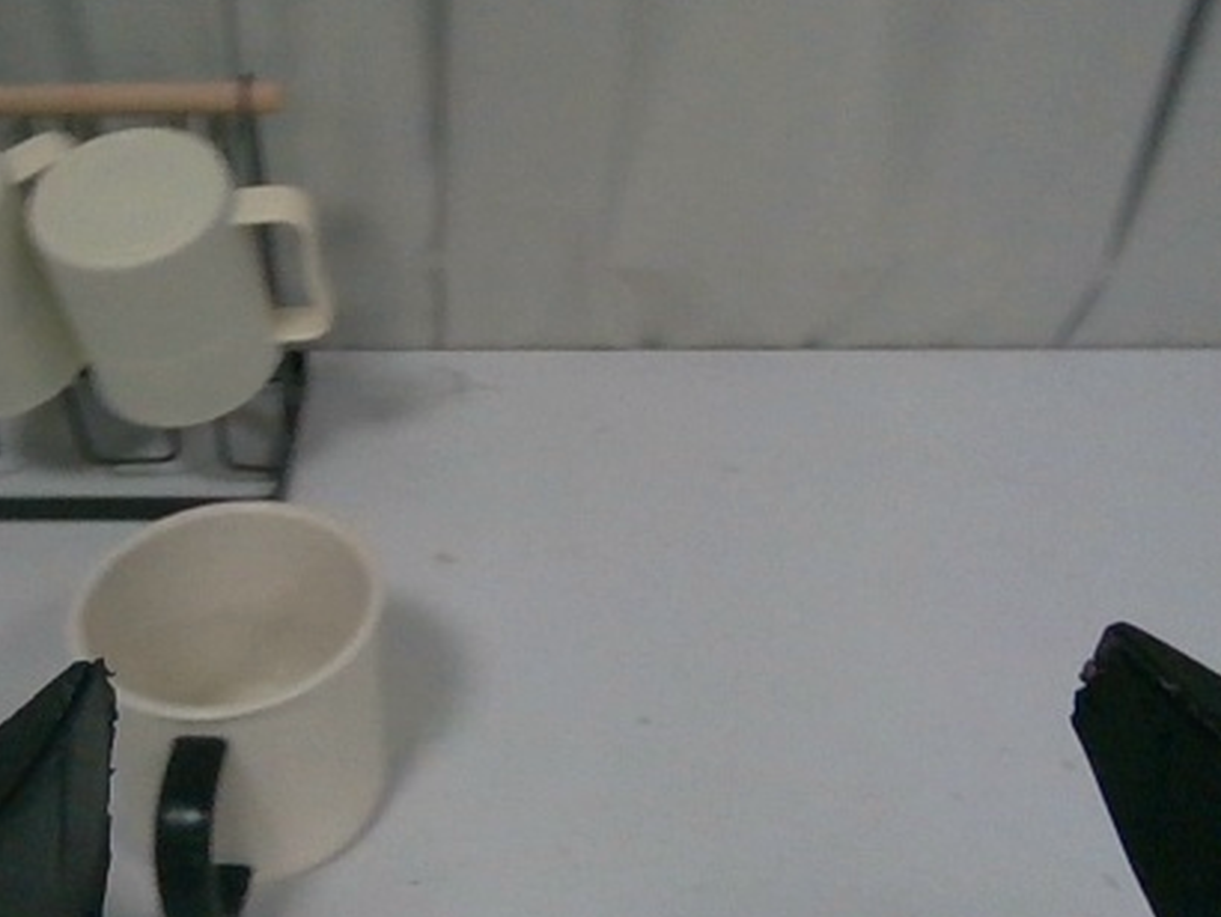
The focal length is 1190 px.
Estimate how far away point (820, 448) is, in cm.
57.9
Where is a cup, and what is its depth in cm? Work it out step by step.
Location: (230, 617)
Endpoints: (197, 511), (296, 870)
Apparent size = sqrt((296 - 197)^2 + (870 - 511)^2) = 372 px
Actual size ≈ 12.0 cm
Depth = focal length * actual size / apparent size = 1190 * 12.0 / 372 = 38.4 cm
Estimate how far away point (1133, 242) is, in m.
0.596
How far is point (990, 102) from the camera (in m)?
0.548
